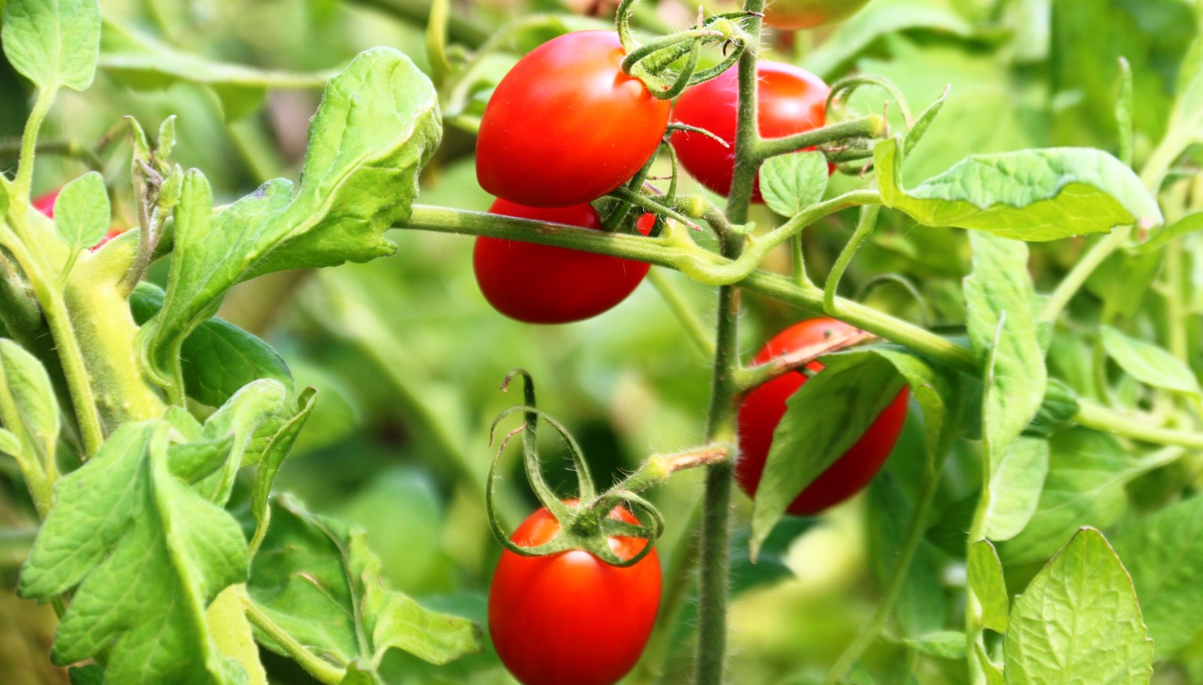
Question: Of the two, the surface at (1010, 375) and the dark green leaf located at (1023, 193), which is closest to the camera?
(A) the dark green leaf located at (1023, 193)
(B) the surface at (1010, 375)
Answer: (A)

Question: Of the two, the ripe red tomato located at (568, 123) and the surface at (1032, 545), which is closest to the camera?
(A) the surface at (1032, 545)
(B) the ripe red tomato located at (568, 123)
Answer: (B)

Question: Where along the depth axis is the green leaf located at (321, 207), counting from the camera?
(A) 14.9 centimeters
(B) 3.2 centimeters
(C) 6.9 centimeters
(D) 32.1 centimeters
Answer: (D)

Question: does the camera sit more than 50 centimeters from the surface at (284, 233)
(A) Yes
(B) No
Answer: (B)

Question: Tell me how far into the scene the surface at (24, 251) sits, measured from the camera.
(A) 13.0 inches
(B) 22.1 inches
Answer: (A)

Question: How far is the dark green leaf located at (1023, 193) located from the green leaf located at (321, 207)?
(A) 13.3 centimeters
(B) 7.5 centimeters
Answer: (A)

